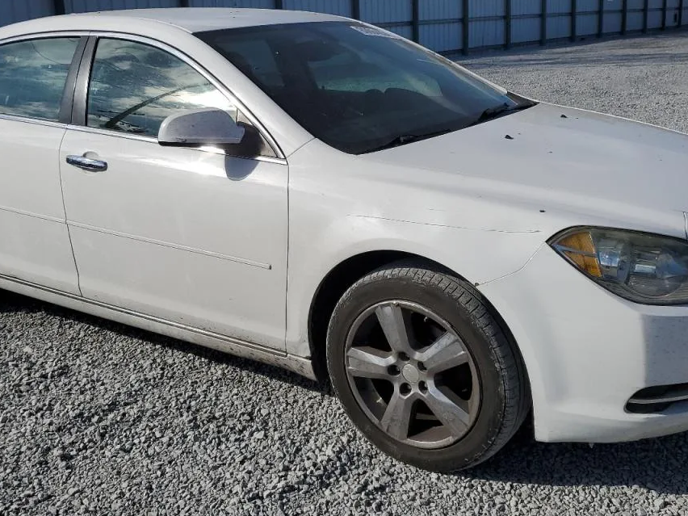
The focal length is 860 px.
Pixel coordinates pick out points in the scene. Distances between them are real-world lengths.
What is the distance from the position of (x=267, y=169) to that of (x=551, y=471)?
1.48m

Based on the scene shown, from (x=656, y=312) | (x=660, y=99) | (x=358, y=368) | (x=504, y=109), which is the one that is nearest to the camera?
(x=656, y=312)

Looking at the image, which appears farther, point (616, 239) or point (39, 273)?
point (39, 273)

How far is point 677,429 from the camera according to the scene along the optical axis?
2737mm

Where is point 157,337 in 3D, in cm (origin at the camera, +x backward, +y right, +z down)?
(-423, -92, 40)

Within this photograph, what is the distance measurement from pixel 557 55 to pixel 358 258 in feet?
79.6

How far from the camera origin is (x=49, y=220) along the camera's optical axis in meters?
3.84

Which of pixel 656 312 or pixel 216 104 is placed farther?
pixel 216 104

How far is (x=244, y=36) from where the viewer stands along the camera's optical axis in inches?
145

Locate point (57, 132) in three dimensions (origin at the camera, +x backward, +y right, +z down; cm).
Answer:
(-379, -128, -56)

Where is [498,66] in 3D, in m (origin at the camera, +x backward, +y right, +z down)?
(-21.90, 3.95, -4.90)

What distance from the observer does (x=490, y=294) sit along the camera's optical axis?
2701 millimetres

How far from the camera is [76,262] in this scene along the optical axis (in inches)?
151

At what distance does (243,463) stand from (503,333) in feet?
3.51

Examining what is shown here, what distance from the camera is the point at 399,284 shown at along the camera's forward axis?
113 inches

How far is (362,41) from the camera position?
13.4ft

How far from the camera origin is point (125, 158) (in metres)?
3.52

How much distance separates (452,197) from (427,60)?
5.35ft

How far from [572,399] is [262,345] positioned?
122 cm

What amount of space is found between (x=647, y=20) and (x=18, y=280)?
4067 cm

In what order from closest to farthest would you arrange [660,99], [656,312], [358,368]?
[656,312] → [358,368] → [660,99]

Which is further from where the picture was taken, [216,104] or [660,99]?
[660,99]

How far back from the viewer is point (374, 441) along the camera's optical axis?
3108 millimetres
